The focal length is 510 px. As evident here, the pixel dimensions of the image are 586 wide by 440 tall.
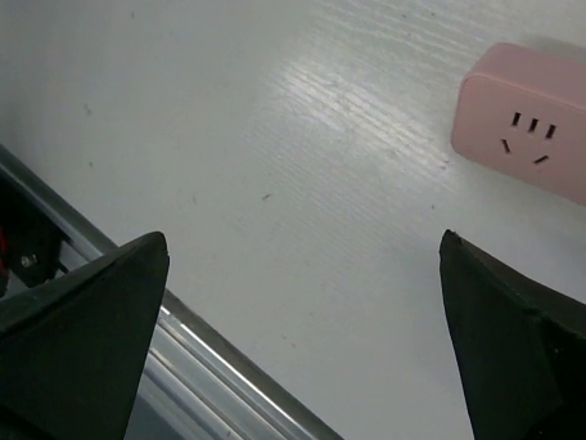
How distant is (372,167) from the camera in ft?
0.839

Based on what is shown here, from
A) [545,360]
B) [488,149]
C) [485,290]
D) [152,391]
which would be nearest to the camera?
[545,360]

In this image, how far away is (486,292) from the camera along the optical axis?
105 mm

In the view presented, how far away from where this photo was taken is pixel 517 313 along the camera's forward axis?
8.8 cm

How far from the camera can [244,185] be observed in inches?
12.03

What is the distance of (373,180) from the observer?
10.12 inches

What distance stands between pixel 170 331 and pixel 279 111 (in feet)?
0.627

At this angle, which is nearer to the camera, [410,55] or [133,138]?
[410,55]

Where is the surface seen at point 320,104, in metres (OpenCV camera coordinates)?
(0.015, -0.061, 0.262)

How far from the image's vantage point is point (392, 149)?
0.809ft

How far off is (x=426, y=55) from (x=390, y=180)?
63 mm

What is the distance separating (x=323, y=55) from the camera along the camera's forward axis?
0.254m

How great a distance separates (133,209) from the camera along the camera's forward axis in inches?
14.53

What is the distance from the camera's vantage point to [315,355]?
1.014 ft

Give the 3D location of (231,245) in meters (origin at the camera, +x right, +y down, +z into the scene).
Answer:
(-0.038, 0.015, 0.324)

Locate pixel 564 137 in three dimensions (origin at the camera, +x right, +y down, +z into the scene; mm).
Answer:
(96, -29, 171)

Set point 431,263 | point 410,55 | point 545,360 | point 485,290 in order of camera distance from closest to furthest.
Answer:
point 545,360 < point 485,290 < point 410,55 < point 431,263

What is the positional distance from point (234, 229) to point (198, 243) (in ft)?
0.115

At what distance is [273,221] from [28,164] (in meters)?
0.251

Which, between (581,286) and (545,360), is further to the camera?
(581,286)

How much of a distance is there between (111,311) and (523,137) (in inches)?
5.94

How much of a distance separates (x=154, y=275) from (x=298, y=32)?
168 mm

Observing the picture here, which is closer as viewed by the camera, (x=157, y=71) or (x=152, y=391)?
(x=157, y=71)
